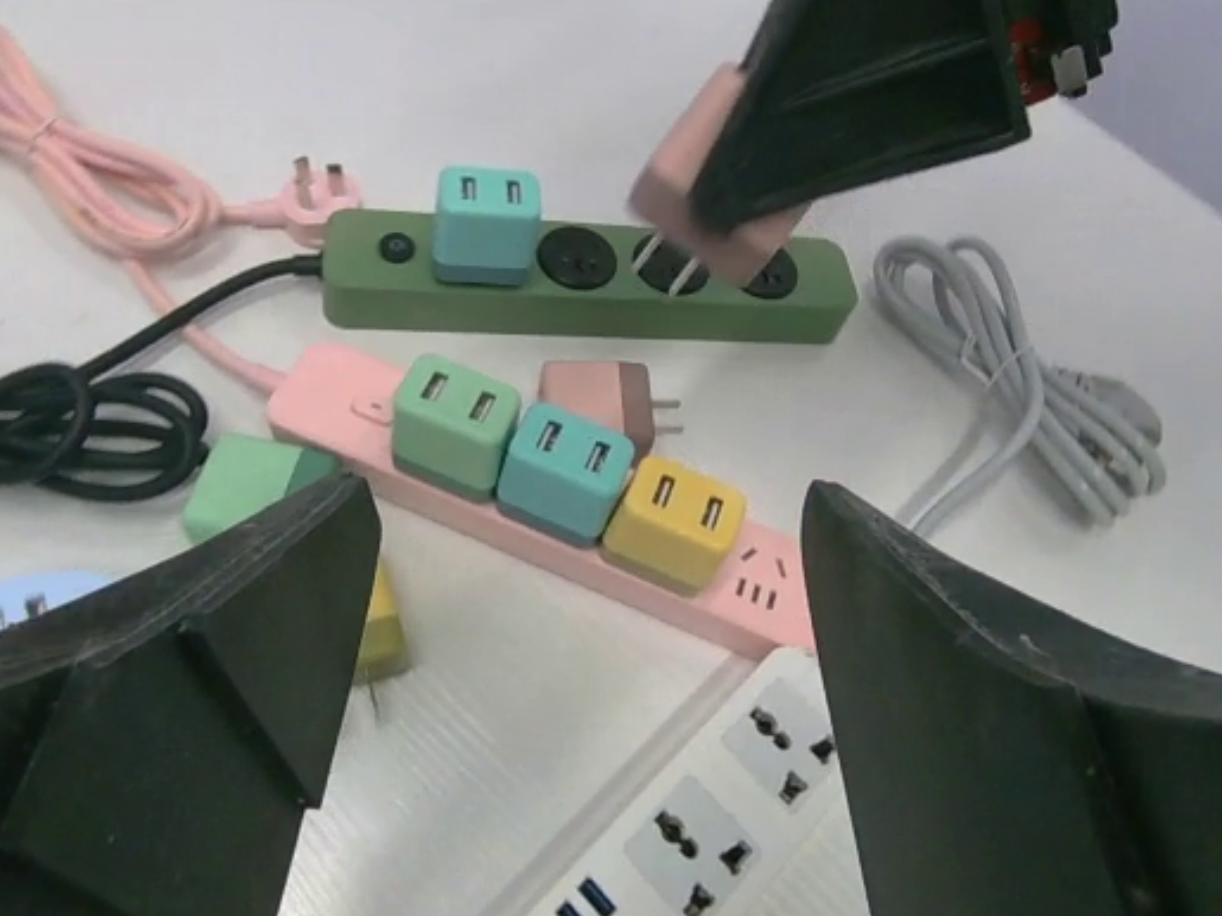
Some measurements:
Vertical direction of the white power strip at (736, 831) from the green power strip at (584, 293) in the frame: down
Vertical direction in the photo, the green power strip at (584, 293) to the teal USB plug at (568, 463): down.
